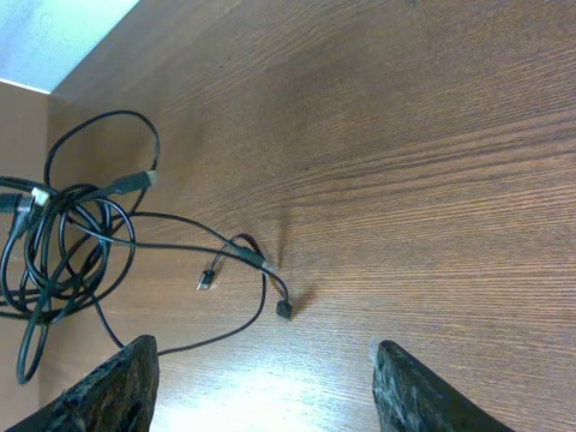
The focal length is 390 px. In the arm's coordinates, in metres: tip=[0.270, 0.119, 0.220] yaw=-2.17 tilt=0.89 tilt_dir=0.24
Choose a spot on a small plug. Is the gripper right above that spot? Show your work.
Small plug: pixel (207, 277)
Going straight down, the gripper lands at: (503, 296)
Error right in the image: about -0.321 m
Error up in the image: about 0.002 m
Image right, in the arm's axes = (cos(yaw), sin(yaw)) = (cos(-2.17), sin(-2.17)) = (-0.564, -0.826)
Image up, in the arm's axes = (-sin(yaw), cos(yaw)) = (0.826, -0.564)
Move = error right * image right + error up * image up = -0.321 * (-0.564, -0.826) + 0.002 * (0.826, -0.564) = (0.183, 0.264) m
Target = tip + move = (0.270, 0.119) + (0.183, 0.264) = (0.453, 0.383) m
Length of the move = sqrt(0.183^2 + 0.264^2) = 0.321 m
Lined up (within 0.02 m)? 0.321 >= 0.02, so no
